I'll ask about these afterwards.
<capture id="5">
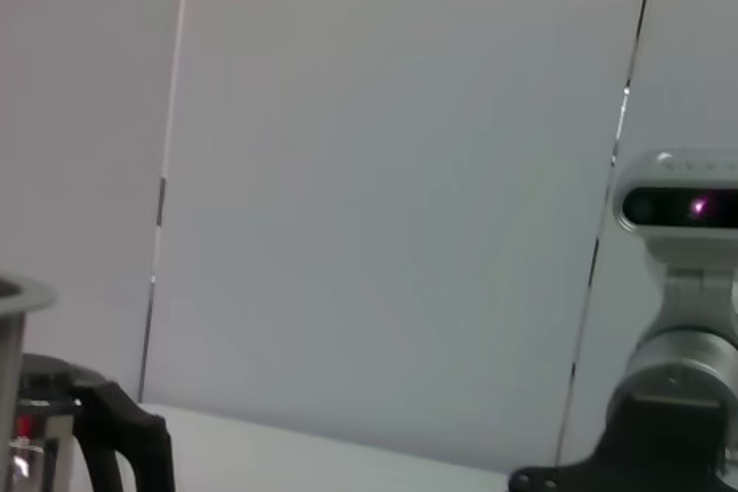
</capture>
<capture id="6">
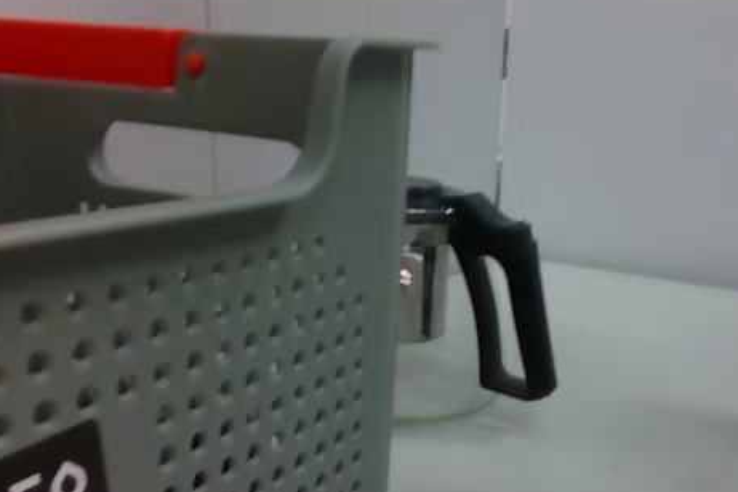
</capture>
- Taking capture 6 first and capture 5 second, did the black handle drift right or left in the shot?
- left
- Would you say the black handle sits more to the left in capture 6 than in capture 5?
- no
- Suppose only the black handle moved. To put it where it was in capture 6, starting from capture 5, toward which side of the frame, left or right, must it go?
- right
